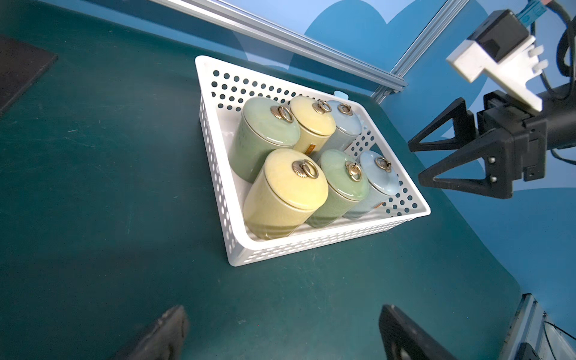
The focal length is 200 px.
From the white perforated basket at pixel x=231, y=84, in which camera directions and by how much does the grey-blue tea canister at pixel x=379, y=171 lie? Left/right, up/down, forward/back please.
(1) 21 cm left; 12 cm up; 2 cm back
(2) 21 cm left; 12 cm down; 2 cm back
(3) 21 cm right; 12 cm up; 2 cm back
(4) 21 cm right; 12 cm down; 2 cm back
4
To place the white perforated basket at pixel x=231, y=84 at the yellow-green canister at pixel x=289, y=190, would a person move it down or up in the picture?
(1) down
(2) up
1
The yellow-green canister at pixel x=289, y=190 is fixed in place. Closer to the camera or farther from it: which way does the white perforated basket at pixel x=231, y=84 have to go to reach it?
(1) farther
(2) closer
2
